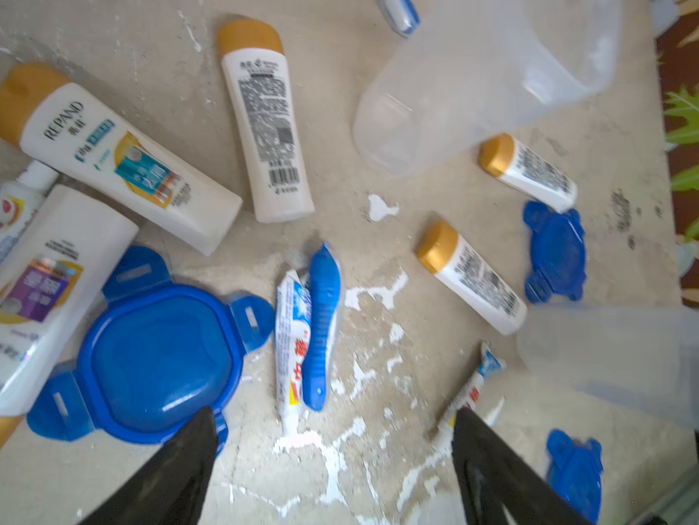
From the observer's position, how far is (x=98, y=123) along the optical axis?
146mm

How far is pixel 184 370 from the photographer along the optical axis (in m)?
0.174

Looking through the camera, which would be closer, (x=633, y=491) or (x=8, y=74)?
(x=8, y=74)

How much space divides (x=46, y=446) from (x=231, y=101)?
0.705ft

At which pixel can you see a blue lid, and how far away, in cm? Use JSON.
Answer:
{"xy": [158, 358], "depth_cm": 16.8}

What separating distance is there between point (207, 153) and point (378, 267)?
14.8 cm

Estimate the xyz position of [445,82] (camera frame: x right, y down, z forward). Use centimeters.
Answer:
(4.7, -8.5, 14.9)

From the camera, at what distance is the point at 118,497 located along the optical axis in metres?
0.059

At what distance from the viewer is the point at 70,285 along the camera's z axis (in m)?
0.139

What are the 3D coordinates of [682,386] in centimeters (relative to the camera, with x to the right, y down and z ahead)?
(21.6, 7.5, 20.4)

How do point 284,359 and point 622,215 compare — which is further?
point 622,215

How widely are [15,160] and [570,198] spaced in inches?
17.57

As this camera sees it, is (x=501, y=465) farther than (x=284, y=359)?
No

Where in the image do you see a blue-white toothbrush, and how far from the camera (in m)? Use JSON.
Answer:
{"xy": [322, 327], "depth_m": 0.203}

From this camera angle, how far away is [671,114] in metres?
0.532

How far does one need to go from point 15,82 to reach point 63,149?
0.035 metres

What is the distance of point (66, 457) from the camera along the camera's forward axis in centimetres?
15.2

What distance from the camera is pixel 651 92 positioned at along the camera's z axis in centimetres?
47.7

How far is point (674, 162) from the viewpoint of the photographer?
533 millimetres
